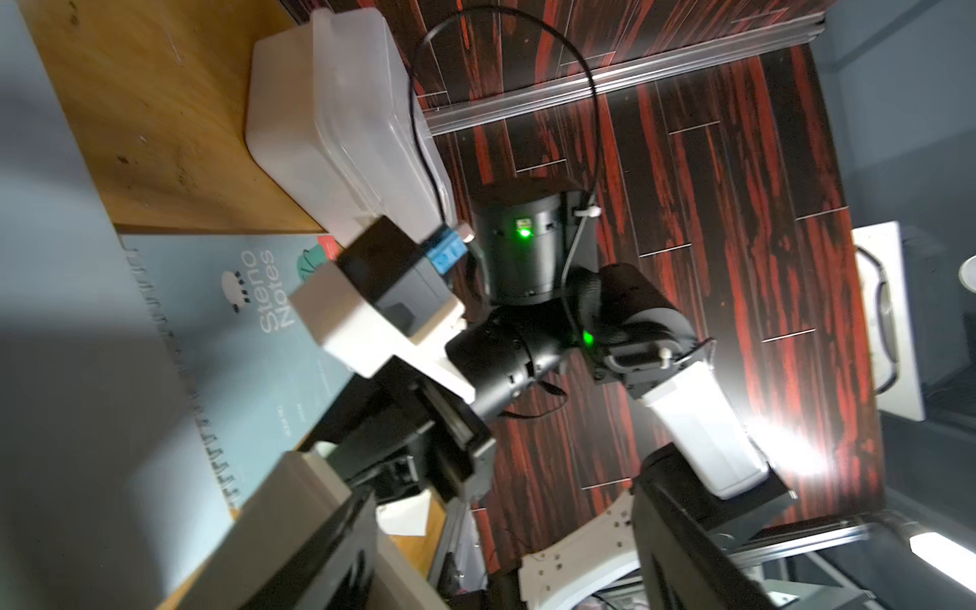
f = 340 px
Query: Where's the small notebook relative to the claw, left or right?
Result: left
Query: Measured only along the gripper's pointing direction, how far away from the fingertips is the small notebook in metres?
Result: 0.136
